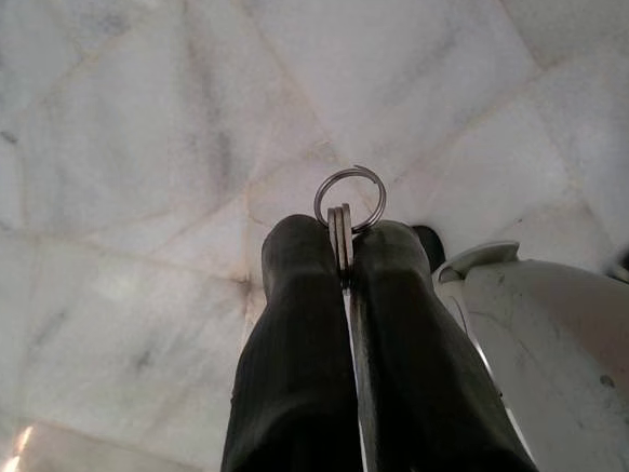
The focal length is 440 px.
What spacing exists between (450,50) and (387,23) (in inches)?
3.75

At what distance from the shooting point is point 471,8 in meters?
0.591

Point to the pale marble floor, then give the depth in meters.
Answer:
[121, 129], 0.671 meters

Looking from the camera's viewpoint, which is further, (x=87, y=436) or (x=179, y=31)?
(x=87, y=436)

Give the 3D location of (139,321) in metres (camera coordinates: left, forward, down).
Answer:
(0.280, 0.697, 0.137)

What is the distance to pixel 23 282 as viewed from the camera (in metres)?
0.727

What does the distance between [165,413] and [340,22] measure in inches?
26.01

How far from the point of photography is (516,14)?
58.5 cm

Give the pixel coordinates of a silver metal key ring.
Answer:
[349, 198]

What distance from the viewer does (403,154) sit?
0.616 meters

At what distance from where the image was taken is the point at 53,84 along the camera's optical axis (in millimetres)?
682

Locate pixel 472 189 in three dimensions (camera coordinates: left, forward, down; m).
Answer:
(-0.220, 0.608, -0.065)

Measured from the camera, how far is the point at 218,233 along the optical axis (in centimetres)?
66.3

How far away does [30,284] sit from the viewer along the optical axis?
72.5 cm

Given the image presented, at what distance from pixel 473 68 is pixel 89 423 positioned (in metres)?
0.823

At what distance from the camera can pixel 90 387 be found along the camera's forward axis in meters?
0.725

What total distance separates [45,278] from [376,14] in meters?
0.667

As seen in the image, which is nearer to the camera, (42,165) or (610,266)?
(610,266)
